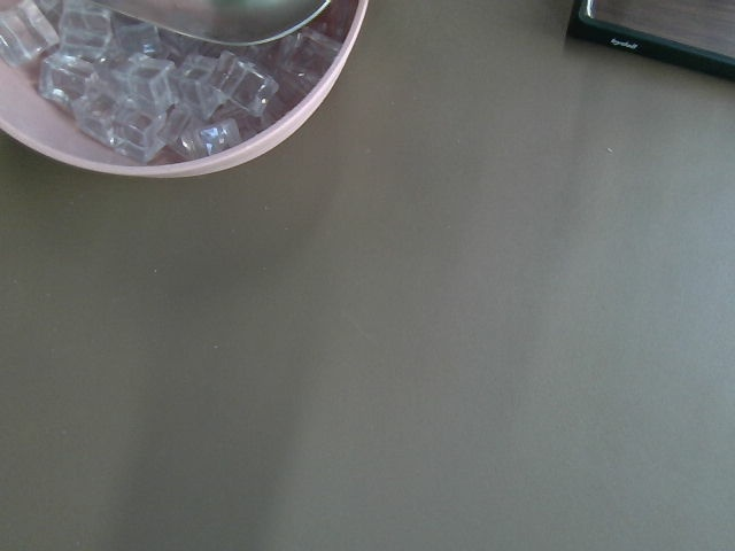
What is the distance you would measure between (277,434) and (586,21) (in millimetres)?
316

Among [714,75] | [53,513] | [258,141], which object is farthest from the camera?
[714,75]

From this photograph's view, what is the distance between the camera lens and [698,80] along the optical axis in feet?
1.106

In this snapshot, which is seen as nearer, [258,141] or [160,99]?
[258,141]

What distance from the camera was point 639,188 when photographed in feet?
1.091

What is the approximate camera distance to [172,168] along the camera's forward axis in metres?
0.228

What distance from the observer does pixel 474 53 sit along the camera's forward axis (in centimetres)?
33.4

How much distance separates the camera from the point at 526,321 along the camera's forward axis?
0.327 metres

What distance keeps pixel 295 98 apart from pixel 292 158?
0.062 m

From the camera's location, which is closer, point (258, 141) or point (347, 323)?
point (258, 141)

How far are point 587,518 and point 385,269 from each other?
0.639 ft

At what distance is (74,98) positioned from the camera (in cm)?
28.2

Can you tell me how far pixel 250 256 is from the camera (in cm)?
32.4

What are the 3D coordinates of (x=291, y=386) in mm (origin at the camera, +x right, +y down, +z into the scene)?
(-47, 68, 321)

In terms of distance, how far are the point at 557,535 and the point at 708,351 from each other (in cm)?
14.6

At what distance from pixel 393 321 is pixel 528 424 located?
0.339 feet

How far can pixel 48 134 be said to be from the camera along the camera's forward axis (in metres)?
0.252

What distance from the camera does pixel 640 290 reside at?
12.98 inches

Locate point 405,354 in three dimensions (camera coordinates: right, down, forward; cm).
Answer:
(2.3, 4.9, 32.4)

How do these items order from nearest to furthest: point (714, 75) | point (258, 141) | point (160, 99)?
1. point (258, 141)
2. point (160, 99)
3. point (714, 75)

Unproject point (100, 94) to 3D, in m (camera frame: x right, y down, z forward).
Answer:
(-0.142, -0.095, 0.280)

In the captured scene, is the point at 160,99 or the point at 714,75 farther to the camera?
the point at 714,75

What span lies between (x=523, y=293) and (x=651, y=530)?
164mm
